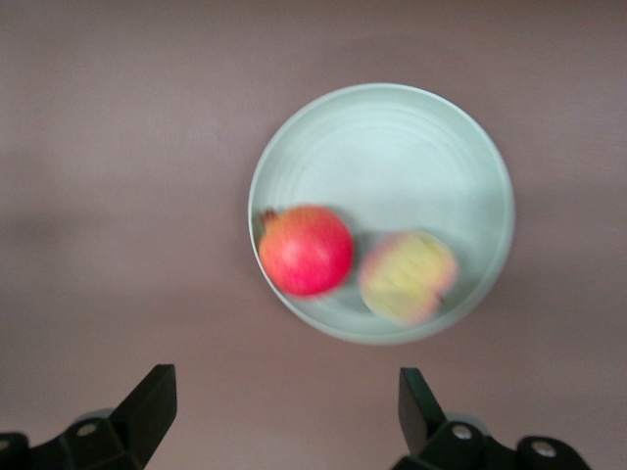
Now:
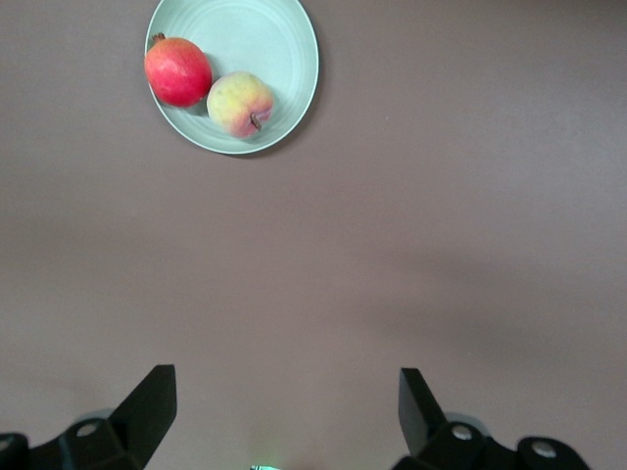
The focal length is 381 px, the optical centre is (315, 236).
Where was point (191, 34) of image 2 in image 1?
[303, 189]
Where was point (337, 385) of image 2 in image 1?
out of view
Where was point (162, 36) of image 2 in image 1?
[272, 212]
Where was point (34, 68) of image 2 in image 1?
[107, 279]
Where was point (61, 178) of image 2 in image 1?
hidden
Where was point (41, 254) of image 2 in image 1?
out of view
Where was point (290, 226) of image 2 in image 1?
[493, 407]
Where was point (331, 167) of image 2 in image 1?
[540, 317]
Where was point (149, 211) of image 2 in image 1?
[288, 425]
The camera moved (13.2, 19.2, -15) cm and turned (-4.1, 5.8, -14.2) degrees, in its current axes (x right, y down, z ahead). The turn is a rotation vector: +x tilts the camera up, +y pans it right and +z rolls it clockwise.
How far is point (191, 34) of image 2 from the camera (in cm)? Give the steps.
Same point in image 1: (303, 189)
Lens distortion: small
With the camera's turn undone = (303, 189) rotated by (4.1, -5.8, 14.2) degrees = (280, 155)
Shift in y = 155 - 34 = 121 px
Pixels from centre = 155 - 236 = -81 px
Depth = (focal length · move down - pixels from centre · move ahead) / shift = (381 · 19.2 - (-81) · (-15)) / 121 = (7315.2 - 1215) / 121 = 6100.2 / 121 = 50.4 cm
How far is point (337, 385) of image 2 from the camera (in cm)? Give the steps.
Same point in image 1: out of view, so can't triangulate
Depth ≈ 60.8 cm
